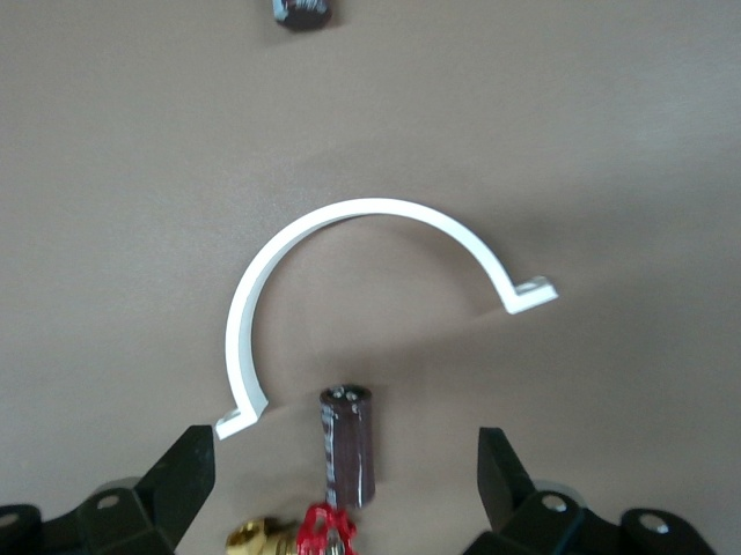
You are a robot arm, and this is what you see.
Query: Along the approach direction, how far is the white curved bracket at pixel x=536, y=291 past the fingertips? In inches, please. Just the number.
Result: 2.7
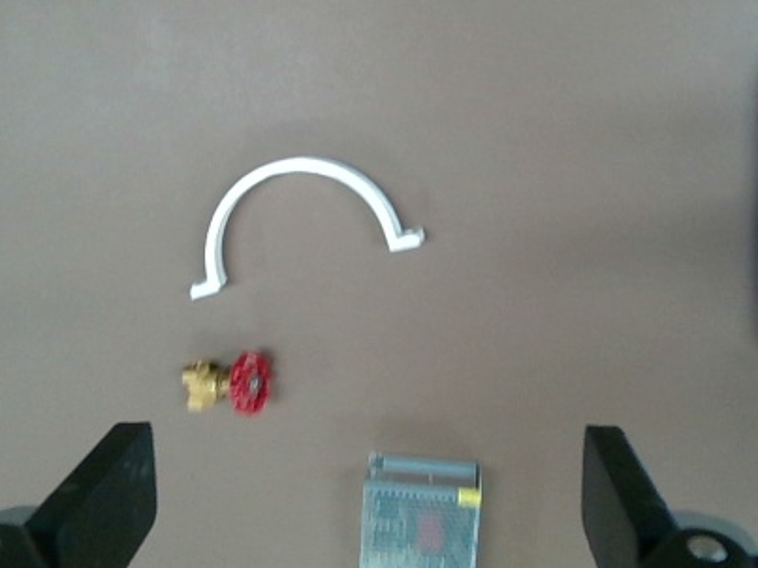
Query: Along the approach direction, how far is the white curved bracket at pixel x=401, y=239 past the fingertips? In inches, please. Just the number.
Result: 16.9
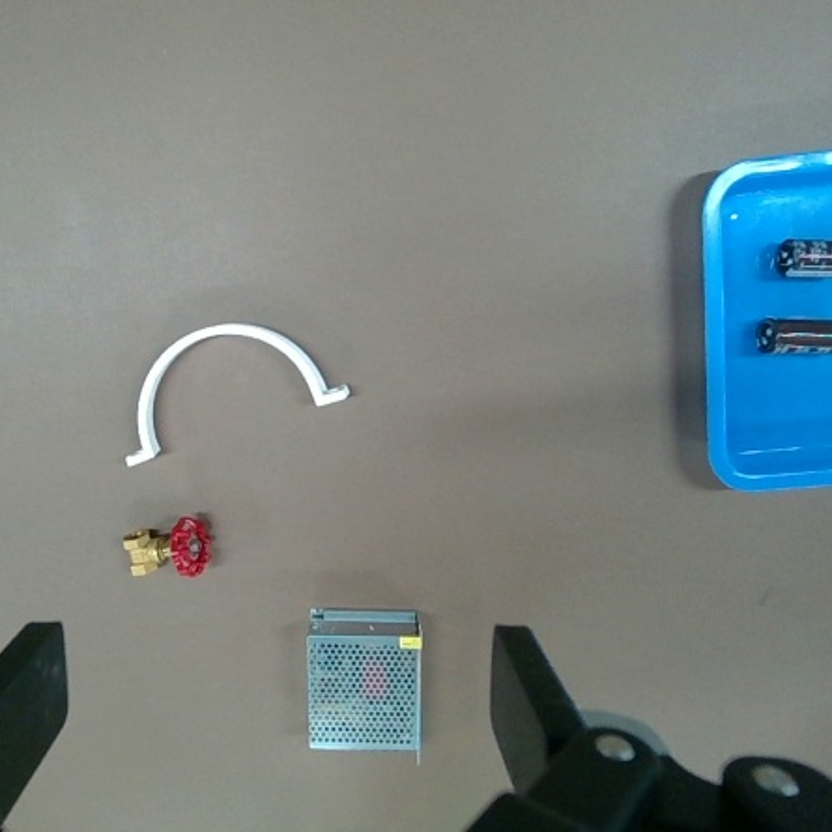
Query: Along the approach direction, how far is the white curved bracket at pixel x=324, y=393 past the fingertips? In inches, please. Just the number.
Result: 17.5
